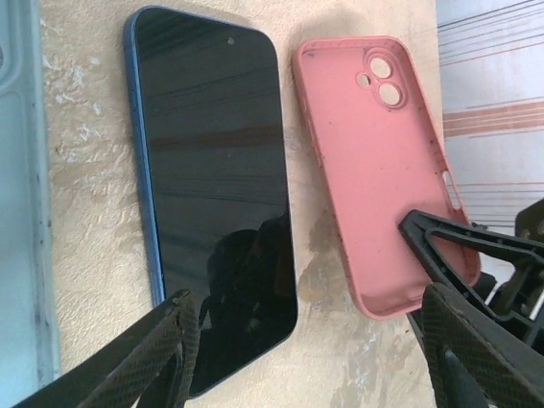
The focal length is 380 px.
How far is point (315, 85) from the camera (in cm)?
20.6
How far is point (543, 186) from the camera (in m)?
0.389
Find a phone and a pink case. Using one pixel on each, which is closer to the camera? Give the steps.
Phone: pixel (203, 76), depth: about 14.9 cm
Pink case: pixel (382, 162), depth: about 20.9 cm
Comparison: 14.9 < 20.9
Closer to the camera: phone
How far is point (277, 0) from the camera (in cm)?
19.7
